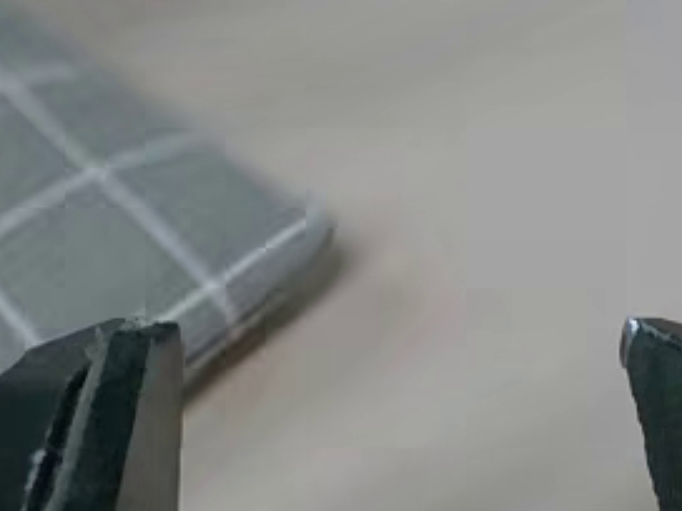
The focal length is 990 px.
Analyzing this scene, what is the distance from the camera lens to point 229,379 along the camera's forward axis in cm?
19.3

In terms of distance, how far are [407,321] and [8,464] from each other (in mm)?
140

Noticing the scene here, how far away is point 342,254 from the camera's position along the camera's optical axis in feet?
0.703

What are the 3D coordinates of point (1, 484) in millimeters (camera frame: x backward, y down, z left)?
(-65, 15, 23)

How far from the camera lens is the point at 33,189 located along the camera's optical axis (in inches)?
8.34

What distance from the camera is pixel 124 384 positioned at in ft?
0.252

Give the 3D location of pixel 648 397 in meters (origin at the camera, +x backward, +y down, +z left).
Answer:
(-0.101, 0.014, -0.031)

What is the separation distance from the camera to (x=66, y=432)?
7.1cm

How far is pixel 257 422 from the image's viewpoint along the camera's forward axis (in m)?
0.186

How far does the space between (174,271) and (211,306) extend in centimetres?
1.2

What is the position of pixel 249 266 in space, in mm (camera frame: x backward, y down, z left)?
(-199, 2, 19)

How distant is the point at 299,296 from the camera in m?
0.207

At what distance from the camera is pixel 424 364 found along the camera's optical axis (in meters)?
0.194

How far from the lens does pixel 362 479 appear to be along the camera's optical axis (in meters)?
0.173
